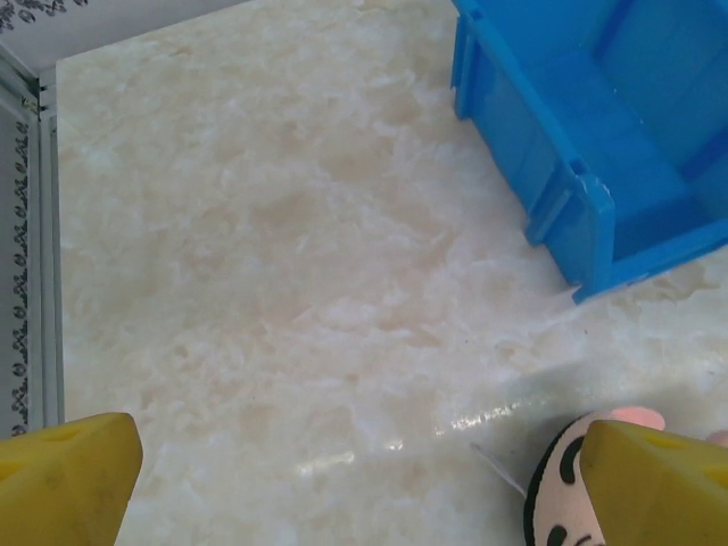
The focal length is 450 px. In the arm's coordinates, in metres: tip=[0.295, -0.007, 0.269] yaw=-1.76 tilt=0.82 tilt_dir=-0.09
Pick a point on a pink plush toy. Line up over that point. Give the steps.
Pink plush toy: pixel (560, 516)
Where the gripper would land: (395, 442)
Offset right in the image ≈ 0.091 m
Offset up in the image ≈ -0.039 m
Image right, in the arm's axes = (cos(yaw), sin(yaw)) = (cos(-1.76), sin(-1.76)) = (-0.188, -0.982)
Image up, in the arm's axes = (-sin(yaw), cos(yaw)) = (0.982, -0.188)
Move = offset right × image right + offset up × image up = 0.091 × (-0.188, -0.982) + (-0.039) × (0.982, -0.188) = (-0.055, -0.082) m
Target = tip + move = (0.295, -0.007) + (-0.055, -0.082) = (0.240, -0.089) m
Distance to move = √((-0.055)² + (-0.082)²) = 0.099 m
Lined up before the move (within 0.02 m)? 0.099 ≥ 0.02, so no
